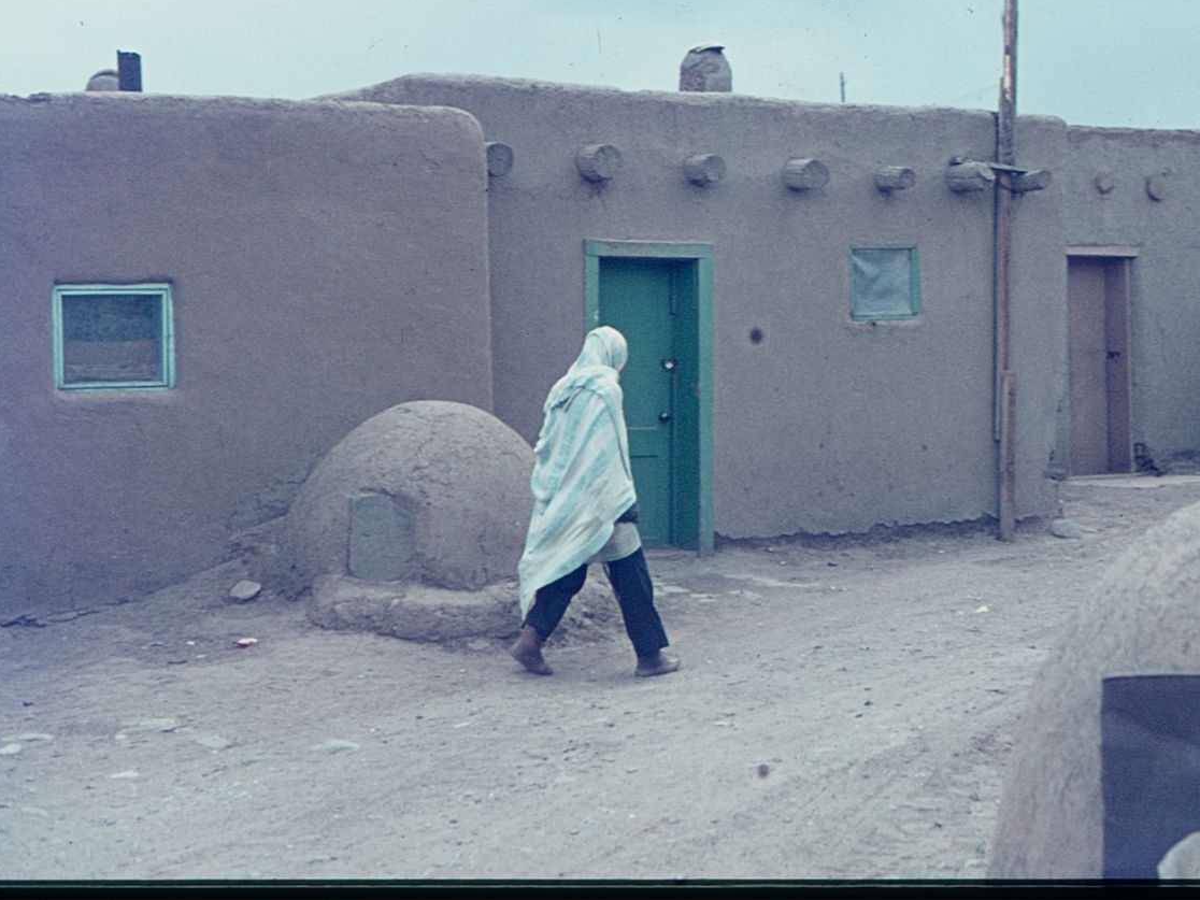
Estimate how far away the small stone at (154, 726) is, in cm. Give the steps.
Edge pixels: (124, 725), (179, 725)
Actual size ~ 22.5 cm
Size in the image = 179 - 124 = 55 px
Focal length ~ 1540 px
Depth = focal length * actual size / size in the image = 1540 * 22.5 / 55 = 630.0 cm
